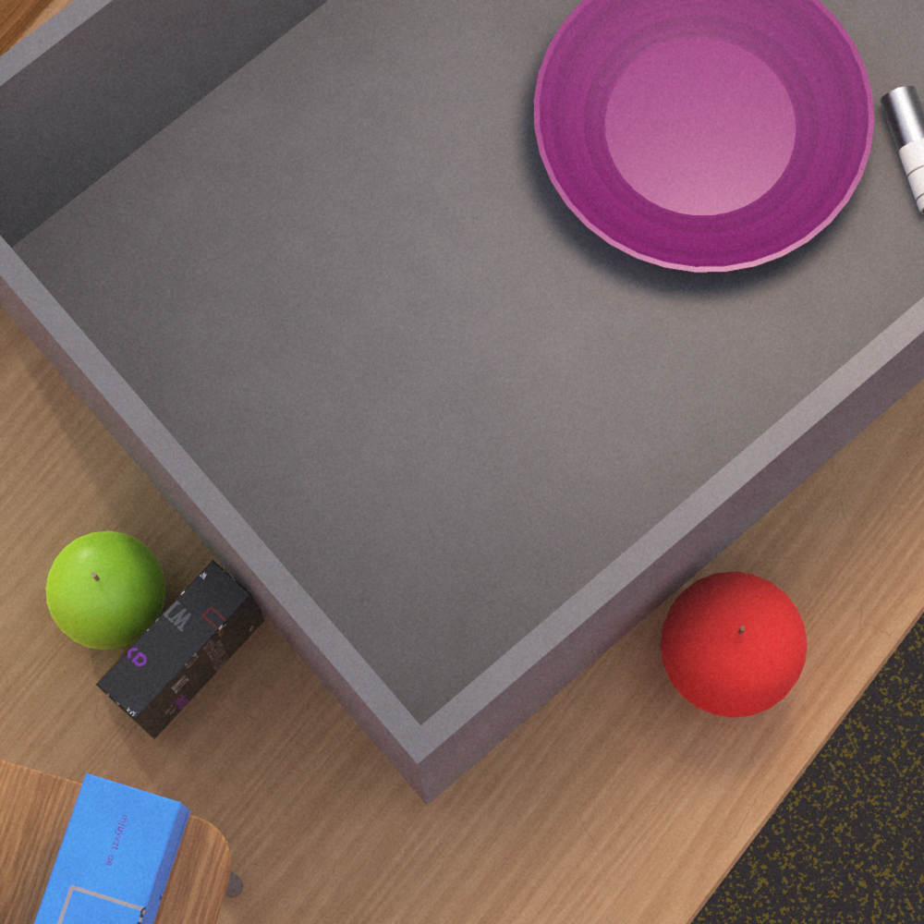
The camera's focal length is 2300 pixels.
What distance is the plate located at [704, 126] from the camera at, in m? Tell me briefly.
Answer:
1.30 metres.
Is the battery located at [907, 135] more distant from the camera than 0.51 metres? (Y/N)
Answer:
Y
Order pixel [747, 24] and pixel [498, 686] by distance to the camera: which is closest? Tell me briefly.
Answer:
Pixel [498, 686] is the nearer one.
